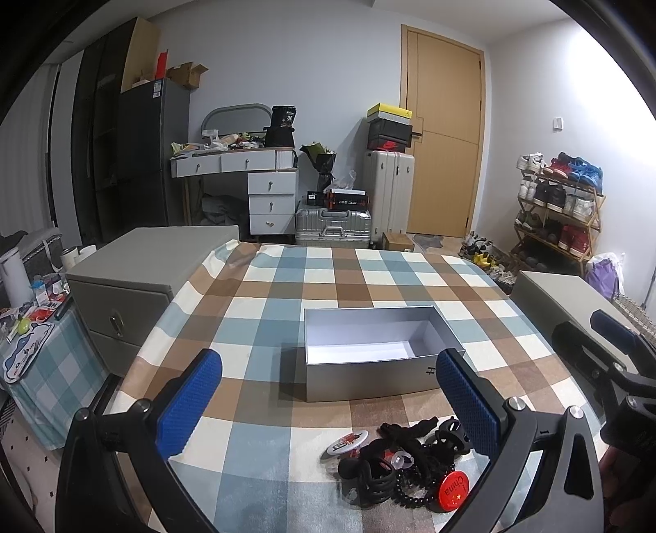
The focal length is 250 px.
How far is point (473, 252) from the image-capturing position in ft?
5.71

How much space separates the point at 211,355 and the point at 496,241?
2506 millimetres

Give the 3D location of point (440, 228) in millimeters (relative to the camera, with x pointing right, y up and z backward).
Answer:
(1126, 518, -2338)

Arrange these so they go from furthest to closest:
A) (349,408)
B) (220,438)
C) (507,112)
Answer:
(507,112)
(349,408)
(220,438)

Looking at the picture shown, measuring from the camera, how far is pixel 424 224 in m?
2.32

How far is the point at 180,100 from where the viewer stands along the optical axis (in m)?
1.43

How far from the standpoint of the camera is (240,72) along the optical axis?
1534 millimetres

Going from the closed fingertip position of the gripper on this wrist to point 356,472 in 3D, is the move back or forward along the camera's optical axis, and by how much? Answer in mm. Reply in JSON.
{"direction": "forward", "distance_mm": 42}

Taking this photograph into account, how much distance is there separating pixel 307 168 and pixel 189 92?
4.520 ft

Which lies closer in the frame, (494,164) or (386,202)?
(386,202)

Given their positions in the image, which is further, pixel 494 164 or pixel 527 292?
pixel 494 164

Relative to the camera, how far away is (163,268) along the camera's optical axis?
0.43m

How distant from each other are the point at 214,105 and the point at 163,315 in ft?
7.18

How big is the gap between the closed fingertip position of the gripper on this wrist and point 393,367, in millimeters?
145

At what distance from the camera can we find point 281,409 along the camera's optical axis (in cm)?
25.0

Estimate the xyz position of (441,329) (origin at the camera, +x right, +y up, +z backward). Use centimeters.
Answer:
(15.0, -6.6, -31.0)

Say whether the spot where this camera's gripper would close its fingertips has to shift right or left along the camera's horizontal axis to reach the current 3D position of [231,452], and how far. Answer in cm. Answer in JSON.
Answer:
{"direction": "left", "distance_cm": 9.6}

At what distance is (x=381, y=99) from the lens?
173.9 cm

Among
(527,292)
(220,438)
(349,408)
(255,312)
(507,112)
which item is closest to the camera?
(220,438)

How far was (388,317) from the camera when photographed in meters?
0.33

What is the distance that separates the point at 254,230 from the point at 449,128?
6.506 feet

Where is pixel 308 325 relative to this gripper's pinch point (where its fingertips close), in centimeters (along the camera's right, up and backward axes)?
(-2.6, -2.4, -19.6)

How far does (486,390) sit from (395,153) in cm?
177.9

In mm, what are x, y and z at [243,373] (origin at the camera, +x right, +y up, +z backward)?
(-107, -117, -290)

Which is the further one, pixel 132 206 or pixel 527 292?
pixel 132 206

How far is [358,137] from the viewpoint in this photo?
1.91 m

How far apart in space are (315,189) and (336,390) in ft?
6.53
